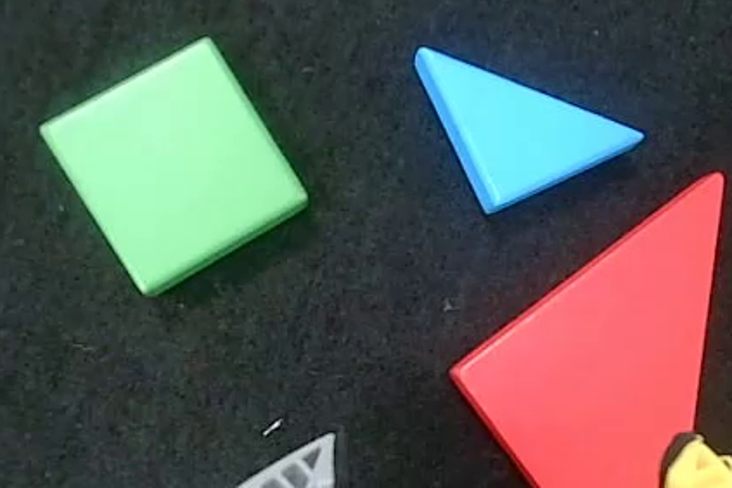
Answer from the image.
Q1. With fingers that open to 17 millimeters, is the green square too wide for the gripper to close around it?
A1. Yes

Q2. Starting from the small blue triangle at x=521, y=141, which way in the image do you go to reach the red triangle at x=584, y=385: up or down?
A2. Down

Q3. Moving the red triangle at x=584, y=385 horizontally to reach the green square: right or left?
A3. Left

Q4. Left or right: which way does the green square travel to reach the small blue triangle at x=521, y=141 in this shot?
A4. Right

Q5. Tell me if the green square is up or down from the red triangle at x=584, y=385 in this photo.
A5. Up

